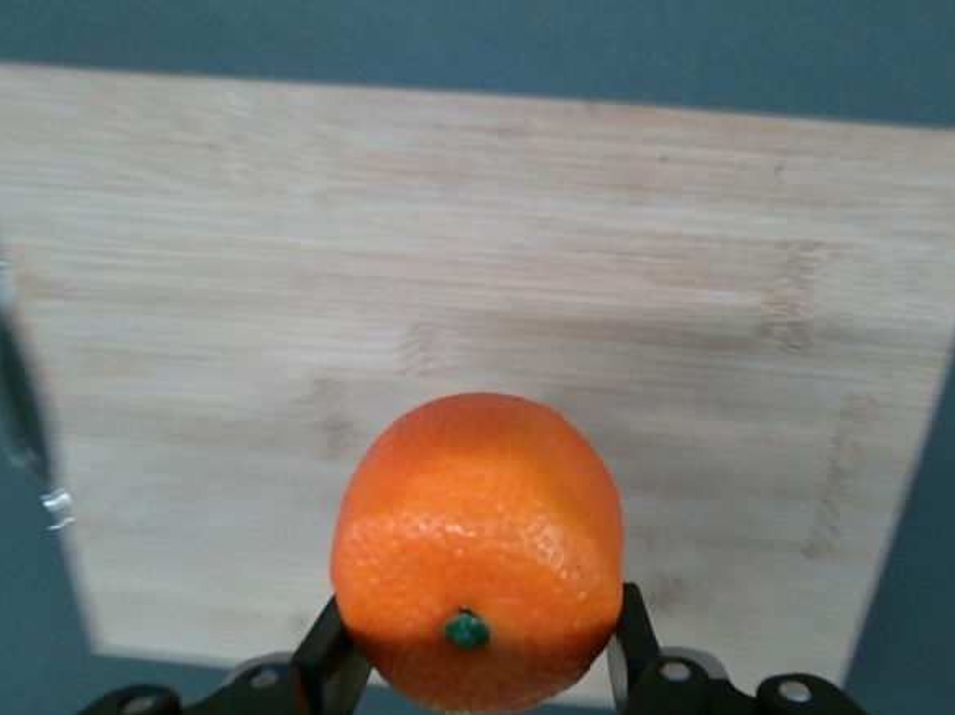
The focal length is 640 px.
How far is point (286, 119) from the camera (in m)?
0.199
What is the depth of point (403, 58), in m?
0.199
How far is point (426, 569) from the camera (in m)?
0.123
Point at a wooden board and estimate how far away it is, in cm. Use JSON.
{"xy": [493, 280], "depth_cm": 21.3}
